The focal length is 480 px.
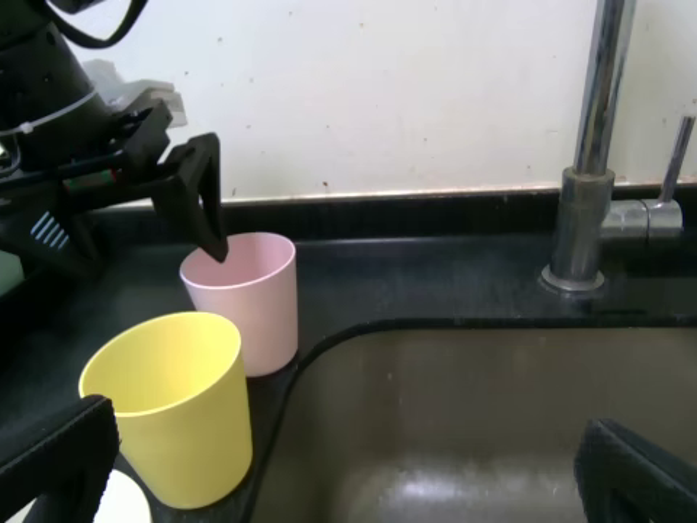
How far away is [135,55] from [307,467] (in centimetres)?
40.3

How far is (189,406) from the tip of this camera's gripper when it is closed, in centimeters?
13.5

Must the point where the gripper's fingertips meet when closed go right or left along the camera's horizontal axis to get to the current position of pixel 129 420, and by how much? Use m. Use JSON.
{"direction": "left", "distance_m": 0.096}

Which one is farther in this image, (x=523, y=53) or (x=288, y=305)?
(x=523, y=53)

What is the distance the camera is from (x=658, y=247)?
0.382 m

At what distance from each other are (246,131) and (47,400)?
0.294 m

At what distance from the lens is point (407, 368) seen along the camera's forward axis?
1.221ft

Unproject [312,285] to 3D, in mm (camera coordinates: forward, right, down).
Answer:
(435, -32, 22)

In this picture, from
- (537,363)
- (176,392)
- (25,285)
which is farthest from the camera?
(25,285)

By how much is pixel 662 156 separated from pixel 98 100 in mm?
493

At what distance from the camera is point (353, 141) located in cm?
47.6

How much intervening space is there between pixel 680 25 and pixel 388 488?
465 millimetres

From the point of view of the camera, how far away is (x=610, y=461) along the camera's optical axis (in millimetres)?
86

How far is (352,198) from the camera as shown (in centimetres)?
49.2

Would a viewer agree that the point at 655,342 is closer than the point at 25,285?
Yes

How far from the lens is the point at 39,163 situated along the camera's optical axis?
0.781 feet

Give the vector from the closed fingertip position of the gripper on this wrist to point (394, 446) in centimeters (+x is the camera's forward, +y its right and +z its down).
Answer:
(27.7, 3.6, 11.1)

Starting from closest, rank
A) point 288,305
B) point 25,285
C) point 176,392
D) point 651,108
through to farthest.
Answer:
point 176,392
point 288,305
point 25,285
point 651,108

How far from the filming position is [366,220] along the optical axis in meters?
0.497

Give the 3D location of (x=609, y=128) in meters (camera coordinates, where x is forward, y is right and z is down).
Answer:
(0.352, 0.193, -0.099)

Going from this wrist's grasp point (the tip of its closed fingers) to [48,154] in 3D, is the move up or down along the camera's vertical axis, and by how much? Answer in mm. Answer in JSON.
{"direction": "up", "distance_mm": 89}

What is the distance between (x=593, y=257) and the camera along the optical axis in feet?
1.266

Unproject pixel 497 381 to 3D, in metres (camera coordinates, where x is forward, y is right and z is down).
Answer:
(0.368, 0.116, 0.093)

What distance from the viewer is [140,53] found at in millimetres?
453

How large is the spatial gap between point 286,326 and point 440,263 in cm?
18.2

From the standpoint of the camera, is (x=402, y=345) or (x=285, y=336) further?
(x=402, y=345)

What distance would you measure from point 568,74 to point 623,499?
436 millimetres
